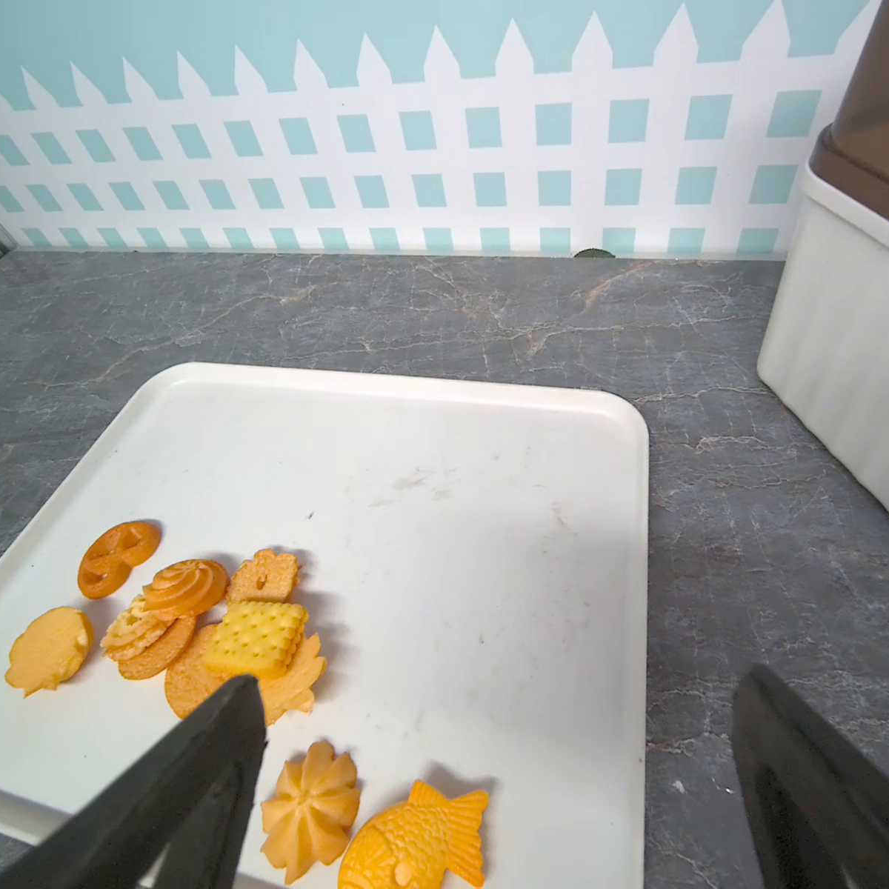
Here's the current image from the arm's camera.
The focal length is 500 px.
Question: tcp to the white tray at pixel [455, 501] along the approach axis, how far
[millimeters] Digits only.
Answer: 194

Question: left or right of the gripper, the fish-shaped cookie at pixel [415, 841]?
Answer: left

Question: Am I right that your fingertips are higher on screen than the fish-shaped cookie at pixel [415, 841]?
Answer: yes

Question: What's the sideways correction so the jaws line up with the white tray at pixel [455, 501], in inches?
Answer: 0.9 to the left

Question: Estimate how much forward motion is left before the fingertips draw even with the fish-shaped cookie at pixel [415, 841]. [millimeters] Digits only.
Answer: 45

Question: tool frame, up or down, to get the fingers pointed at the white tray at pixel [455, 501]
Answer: down

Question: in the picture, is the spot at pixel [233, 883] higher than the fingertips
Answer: no

